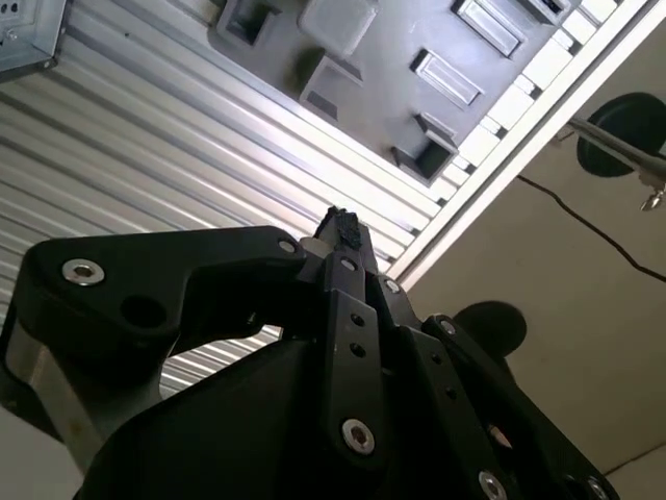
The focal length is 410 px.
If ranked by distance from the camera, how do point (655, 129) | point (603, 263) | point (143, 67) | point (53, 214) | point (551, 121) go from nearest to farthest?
point (143, 67), point (551, 121), point (53, 214), point (655, 129), point (603, 263)

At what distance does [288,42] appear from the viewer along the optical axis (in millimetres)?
308

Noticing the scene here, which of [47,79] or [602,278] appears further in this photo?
[602,278]

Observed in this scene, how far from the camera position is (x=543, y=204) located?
1.28 metres

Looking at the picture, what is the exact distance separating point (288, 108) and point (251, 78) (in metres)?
0.04

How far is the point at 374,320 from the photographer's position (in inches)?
3.80

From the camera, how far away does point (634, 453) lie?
6.939ft

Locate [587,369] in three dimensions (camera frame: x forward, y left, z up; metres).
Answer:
(1.730, -1.085, -0.509)

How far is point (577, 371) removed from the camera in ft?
5.70

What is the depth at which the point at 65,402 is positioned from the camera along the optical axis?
65 millimetres

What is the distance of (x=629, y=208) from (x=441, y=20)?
1.32 metres

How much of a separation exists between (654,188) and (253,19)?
487mm

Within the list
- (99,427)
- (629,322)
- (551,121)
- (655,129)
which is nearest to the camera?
(99,427)

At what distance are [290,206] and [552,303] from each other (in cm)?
142.9

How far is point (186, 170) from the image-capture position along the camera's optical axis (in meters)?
0.37

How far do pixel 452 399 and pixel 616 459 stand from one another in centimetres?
276.0

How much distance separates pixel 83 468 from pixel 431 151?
32.9cm

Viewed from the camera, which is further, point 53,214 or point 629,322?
point 629,322

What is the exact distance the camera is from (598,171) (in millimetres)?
1206

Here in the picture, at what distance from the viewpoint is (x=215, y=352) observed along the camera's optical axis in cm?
50.1

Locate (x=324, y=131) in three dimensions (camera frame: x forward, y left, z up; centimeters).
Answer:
(35.4, 0.7, 10.1)

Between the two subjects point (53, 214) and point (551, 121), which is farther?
point (53, 214)

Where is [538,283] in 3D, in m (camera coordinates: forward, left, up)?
(1.455, -0.735, -0.123)
